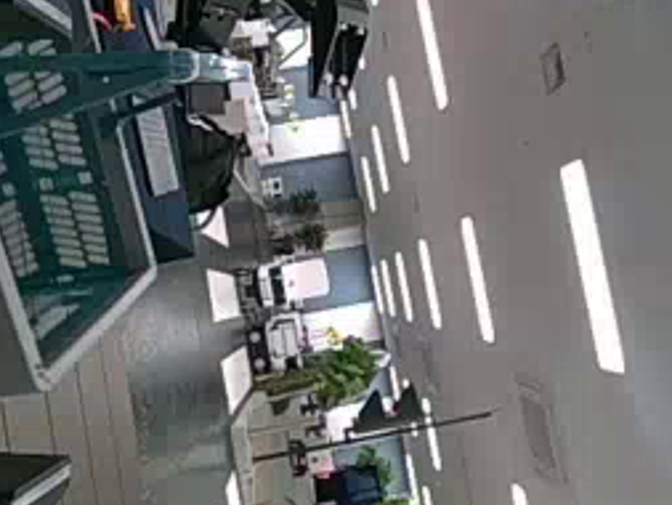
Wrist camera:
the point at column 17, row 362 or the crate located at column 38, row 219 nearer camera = point at column 17, row 362
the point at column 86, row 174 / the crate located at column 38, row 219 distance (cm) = 5.8
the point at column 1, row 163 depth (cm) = 43.0
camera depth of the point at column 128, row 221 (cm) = 45.0
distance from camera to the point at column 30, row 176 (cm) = 44.2
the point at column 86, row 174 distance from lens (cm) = 44.2
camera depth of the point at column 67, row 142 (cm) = 43.6
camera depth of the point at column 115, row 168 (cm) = 44.1
